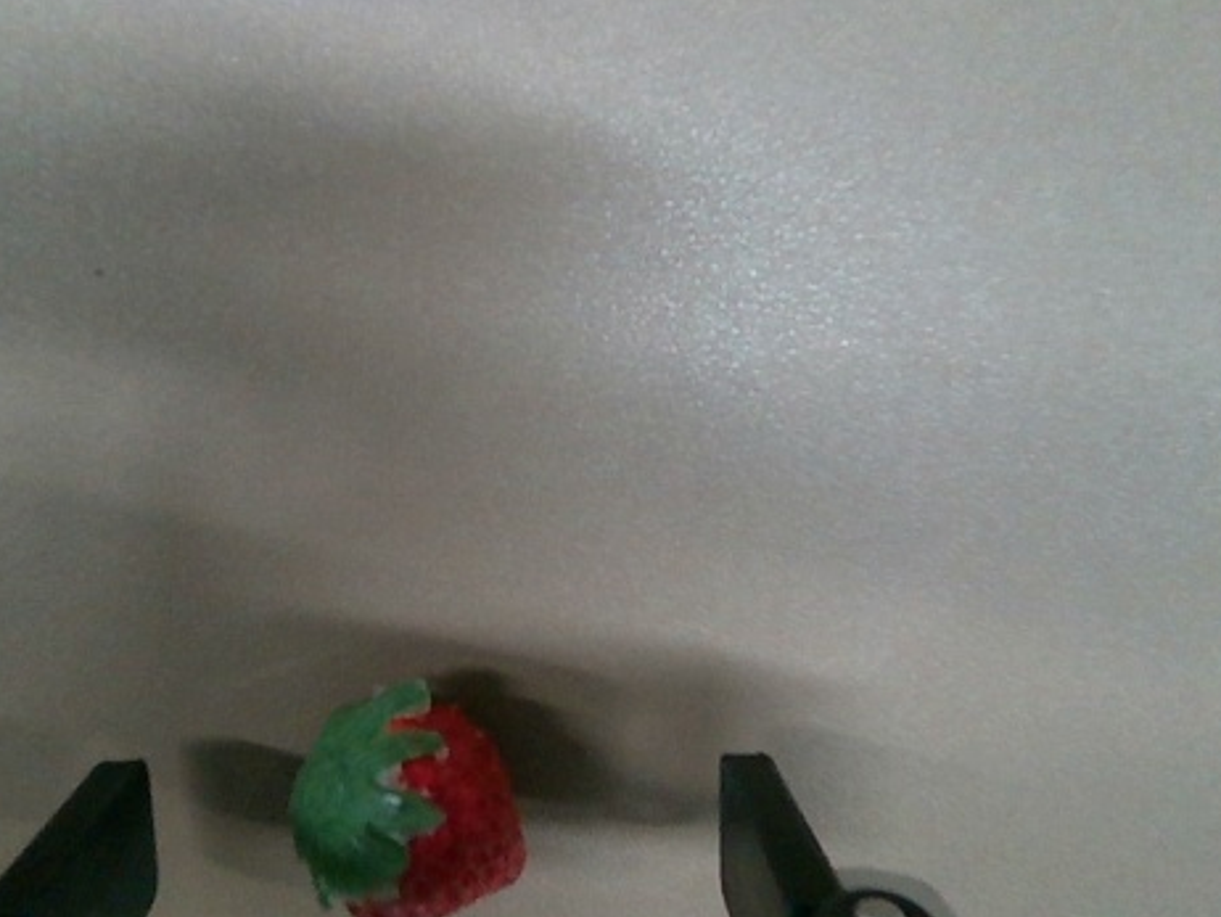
Width of the strawberry at x=408, y=828 please.
3.0 centimetres
What is the depth value of the green leafy cap at x=355, y=820?
13.7 centimetres
The strawberry at x=408, y=828 and the green leafy cap at x=355, y=820: distance?
0.7 centimetres
